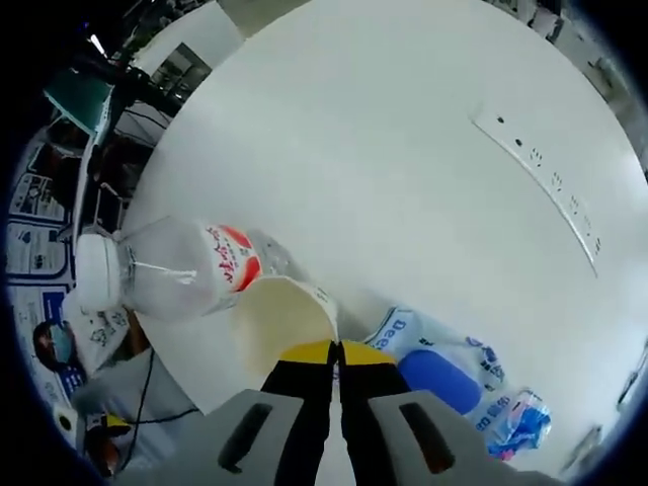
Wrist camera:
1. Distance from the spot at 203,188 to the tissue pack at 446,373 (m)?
Roughly 0.348 m in a straight line.
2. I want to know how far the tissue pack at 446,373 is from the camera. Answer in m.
It's about 0.155 m away.
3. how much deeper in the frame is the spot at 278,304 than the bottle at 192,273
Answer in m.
Just about 0.031 m.
